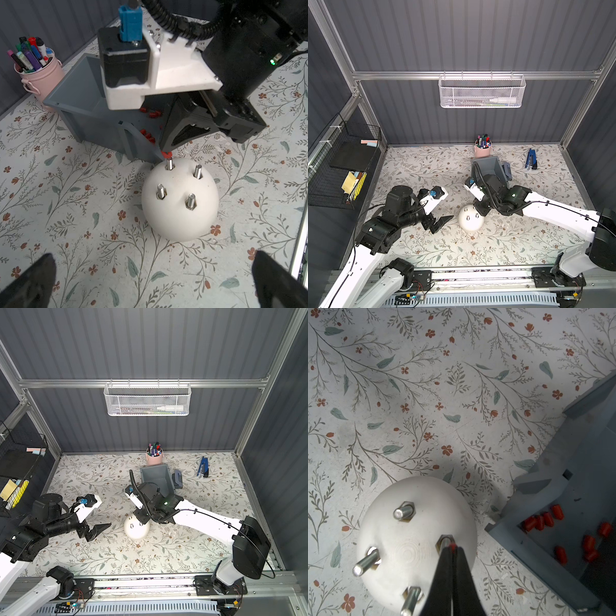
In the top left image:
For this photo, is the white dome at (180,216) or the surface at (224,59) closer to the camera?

The surface at (224,59)

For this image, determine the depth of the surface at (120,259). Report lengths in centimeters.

33.4 cm

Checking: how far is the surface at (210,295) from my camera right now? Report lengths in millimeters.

299 mm

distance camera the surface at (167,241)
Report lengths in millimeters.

340 mm

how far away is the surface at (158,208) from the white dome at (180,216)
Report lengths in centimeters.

3.1 cm

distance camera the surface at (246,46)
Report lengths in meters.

0.144 m

